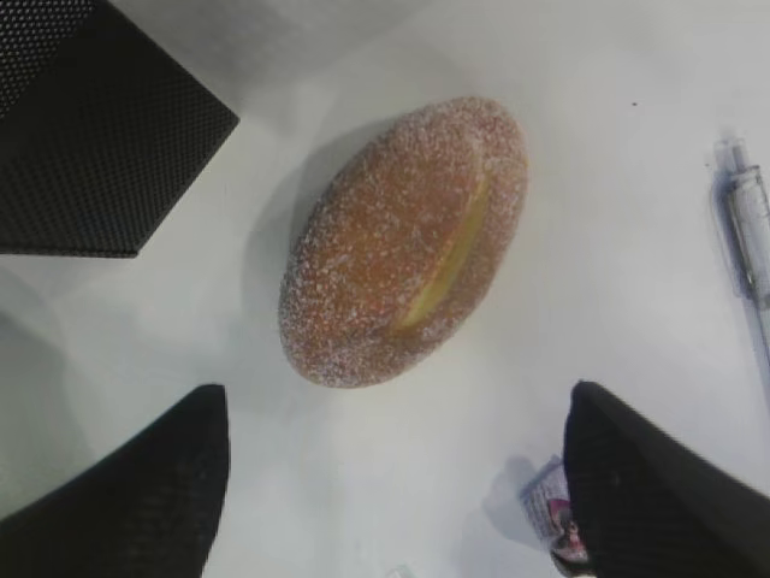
Vertical end effector aim correction toward the bread (wrist cam) = up
the bread camera distance (inches) = 7
